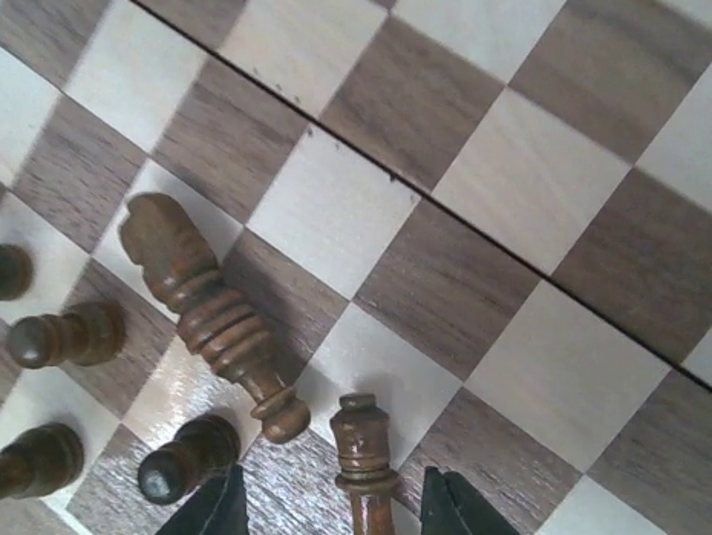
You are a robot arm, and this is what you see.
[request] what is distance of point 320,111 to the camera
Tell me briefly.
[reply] Maybe 13.7cm.
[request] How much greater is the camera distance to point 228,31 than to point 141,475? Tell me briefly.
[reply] 2.5cm farther.
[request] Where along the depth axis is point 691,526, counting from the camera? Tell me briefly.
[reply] I'd estimate 12.2cm.
